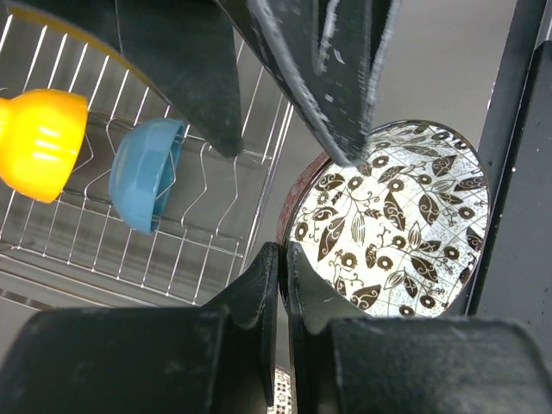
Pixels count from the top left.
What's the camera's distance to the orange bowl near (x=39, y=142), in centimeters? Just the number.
28.8

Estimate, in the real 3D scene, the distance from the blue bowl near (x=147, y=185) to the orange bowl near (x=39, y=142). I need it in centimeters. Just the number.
9.9

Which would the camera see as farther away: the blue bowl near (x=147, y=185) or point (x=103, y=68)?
point (x=103, y=68)

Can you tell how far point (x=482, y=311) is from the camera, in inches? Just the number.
14.1

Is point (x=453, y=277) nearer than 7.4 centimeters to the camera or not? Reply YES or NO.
NO

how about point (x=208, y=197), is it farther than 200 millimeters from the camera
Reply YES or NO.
YES

